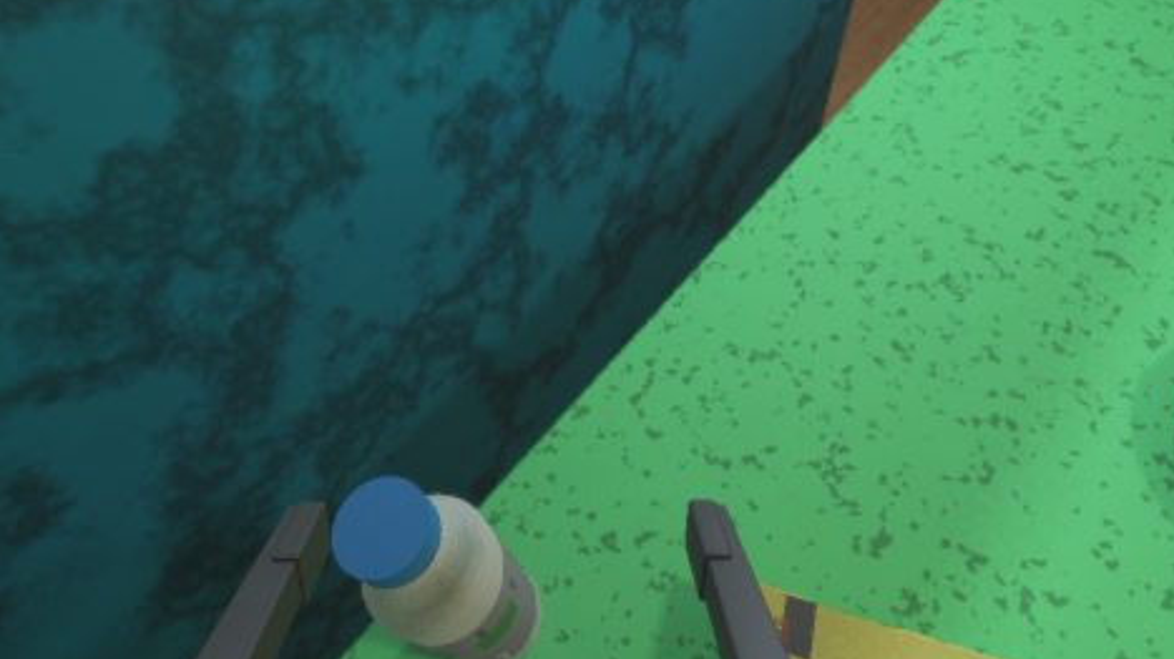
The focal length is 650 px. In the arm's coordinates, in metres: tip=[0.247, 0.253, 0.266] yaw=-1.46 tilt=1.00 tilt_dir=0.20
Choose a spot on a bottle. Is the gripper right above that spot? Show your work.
Bottle: at (436, 574)
Going straight down, the gripper lands at: (591, 642)
Gap right in the image ≈ -0.036 m
Gap up in the image ≈ 0.004 m
Image right, in the arm's axes = (cos(yaw), sin(yaw)) = (cos(-1.46), sin(-1.46)) = (0.111, -0.994)
Image up, in the arm's axes = (-sin(yaw), cos(yaw)) = (0.994, 0.111)
Move = gap right × image right + gap up × image up = -0.036 × (0.111, -0.994) + 0.004 × (0.994, 0.111) = (0.000, 0.036) m
Target = tip + move = (0.247, 0.253) + (0.000, 0.036) = (0.247, 0.289) m
Length of the move = √(0.000² + 0.036²) = 0.036 m
Lined up (within 0.02 m)? 0.036 ≥ 0.02, so no
